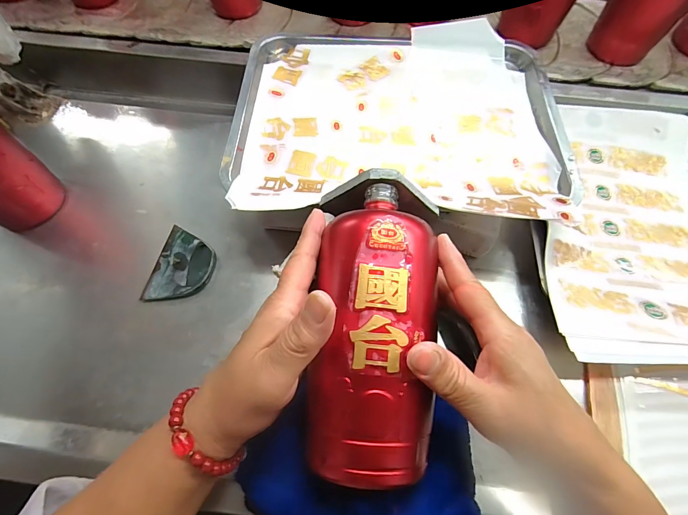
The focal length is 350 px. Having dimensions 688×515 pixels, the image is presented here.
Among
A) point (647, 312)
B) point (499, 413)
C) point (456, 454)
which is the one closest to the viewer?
point (499, 413)

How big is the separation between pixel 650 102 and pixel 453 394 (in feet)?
1.608

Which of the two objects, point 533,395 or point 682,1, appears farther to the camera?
point 682,1

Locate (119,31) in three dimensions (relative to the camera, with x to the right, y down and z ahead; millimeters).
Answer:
(-312, -315, 488)

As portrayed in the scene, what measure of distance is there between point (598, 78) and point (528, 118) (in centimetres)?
16.9

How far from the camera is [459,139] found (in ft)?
1.258

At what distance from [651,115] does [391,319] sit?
0.474 metres

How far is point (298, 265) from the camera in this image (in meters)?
0.228

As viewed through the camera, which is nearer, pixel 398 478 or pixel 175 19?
pixel 398 478

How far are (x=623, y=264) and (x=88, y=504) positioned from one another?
0.486 m

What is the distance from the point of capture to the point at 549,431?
18.0 cm

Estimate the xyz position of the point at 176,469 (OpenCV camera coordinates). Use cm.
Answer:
(-9.5, 12.1, 20.0)

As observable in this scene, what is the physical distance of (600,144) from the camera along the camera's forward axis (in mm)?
429

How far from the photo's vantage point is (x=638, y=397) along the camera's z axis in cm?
30.6

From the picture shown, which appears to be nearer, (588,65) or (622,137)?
(622,137)

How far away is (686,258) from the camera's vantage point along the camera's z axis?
37.0 cm

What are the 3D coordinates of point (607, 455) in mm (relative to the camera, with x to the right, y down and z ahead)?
(136, 102, 181)

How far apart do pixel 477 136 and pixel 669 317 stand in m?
0.249

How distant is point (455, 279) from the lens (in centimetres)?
22.7

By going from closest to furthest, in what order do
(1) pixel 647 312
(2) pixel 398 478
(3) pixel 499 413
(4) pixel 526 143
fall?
(3) pixel 499 413
(2) pixel 398 478
(1) pixel 647 312
(4) pixel 526 143

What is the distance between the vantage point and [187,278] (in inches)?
13.88

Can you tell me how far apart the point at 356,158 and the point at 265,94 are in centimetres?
14.0

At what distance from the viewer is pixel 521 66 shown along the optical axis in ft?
1.410
